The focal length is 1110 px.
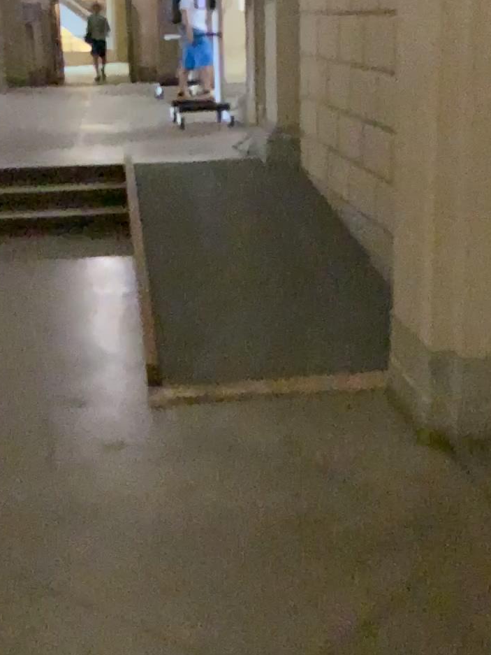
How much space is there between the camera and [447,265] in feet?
12.3

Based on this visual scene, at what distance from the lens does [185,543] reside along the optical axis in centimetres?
319

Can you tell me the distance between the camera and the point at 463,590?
9.53ft

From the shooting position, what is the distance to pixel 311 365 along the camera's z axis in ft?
15.5

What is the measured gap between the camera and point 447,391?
3.88 m

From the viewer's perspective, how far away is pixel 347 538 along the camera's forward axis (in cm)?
321

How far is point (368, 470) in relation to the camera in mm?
3675

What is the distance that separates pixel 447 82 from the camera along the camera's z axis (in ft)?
11.9

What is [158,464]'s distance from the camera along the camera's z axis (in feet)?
12.3
